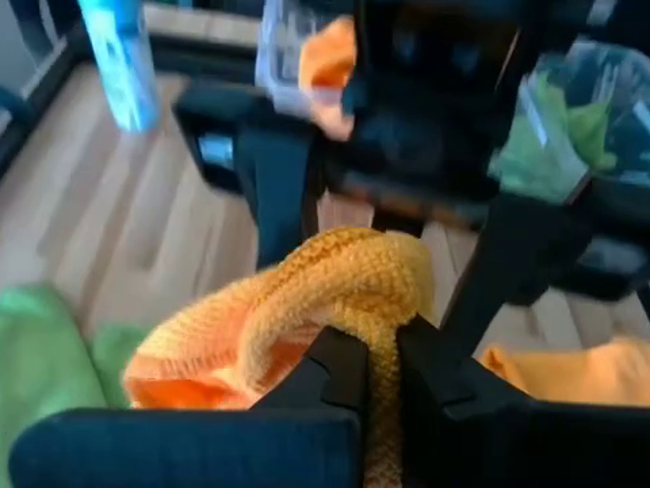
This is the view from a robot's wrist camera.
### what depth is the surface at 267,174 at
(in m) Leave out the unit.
0.150

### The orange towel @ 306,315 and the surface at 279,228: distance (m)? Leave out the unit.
0.060

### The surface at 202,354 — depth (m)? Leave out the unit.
0.111

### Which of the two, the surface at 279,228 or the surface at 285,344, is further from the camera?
surface at 279,228

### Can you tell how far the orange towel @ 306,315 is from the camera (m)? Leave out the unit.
0.093

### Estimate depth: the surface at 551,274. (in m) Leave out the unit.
0.147

